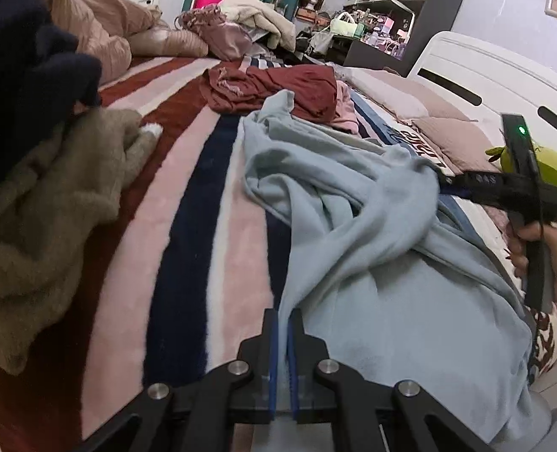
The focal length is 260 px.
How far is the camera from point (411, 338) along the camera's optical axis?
15.3cm

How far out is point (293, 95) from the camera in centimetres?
39.9

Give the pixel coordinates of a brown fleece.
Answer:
[28,225]

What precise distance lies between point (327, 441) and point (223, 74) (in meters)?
0.542

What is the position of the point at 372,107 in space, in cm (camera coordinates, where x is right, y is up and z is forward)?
(34.2, 44.3, 84.2)

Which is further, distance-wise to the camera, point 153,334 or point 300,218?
point 300,218

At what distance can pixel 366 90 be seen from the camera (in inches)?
38.66

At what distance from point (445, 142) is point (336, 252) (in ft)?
2.294

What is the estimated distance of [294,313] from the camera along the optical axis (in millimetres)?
118

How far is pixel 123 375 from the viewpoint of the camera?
3.70 inches

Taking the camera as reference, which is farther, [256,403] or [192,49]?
[192,49]

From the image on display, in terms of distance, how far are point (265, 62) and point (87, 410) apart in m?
1.259

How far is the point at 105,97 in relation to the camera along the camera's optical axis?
342 mm

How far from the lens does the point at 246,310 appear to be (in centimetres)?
14.4

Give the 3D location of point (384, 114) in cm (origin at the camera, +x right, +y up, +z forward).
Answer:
(36.9, 39.8, 80.3)

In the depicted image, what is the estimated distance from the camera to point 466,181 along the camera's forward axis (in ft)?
0.731

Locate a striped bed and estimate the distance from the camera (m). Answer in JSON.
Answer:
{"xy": [181, 225], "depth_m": 0.179}

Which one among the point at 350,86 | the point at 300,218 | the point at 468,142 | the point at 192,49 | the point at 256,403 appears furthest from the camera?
the point at 350,86

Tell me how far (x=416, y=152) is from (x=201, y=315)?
0.617 metres
